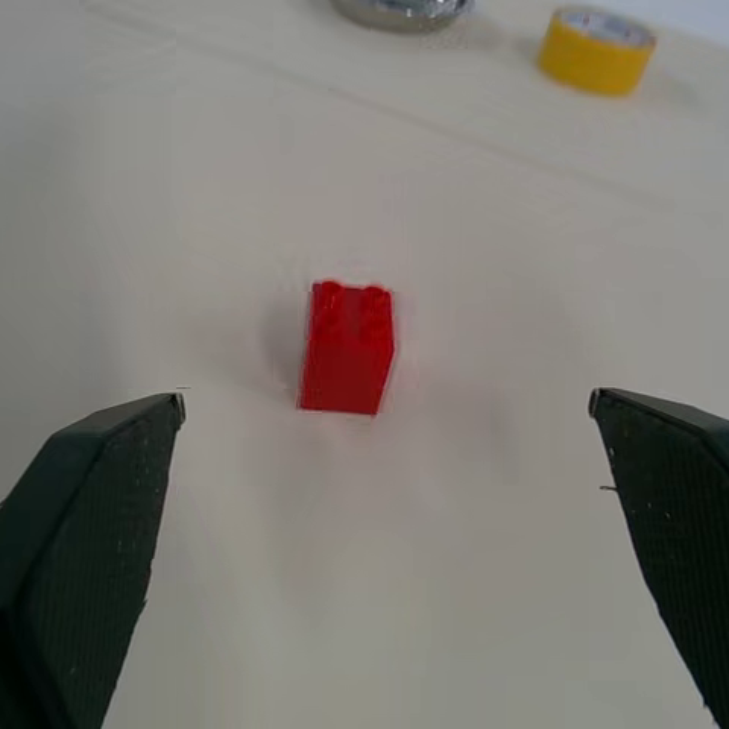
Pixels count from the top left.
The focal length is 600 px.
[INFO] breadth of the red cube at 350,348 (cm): 2.9
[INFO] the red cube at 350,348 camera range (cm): 19.9
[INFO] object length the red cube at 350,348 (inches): 1.8
